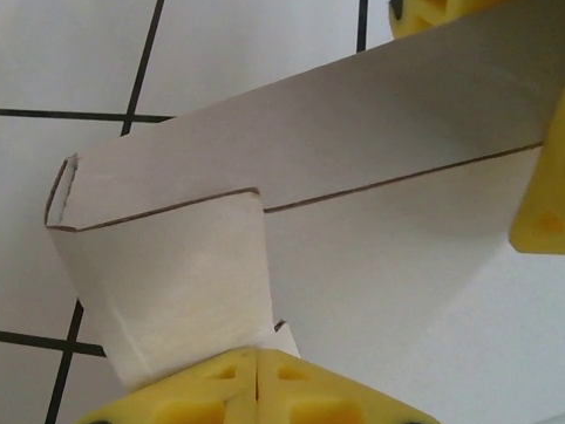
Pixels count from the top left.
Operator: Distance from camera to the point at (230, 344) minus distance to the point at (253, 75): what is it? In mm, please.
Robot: About -123 millimetres
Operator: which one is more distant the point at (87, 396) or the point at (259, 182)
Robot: The point at (87, 396)
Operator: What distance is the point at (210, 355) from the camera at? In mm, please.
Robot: About 83 millimetres
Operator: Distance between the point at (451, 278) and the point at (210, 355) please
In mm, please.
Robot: About 49 millimetres
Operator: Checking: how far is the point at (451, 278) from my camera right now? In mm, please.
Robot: About 94 millimetres
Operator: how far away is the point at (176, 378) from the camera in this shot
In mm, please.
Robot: About 77 millimetres
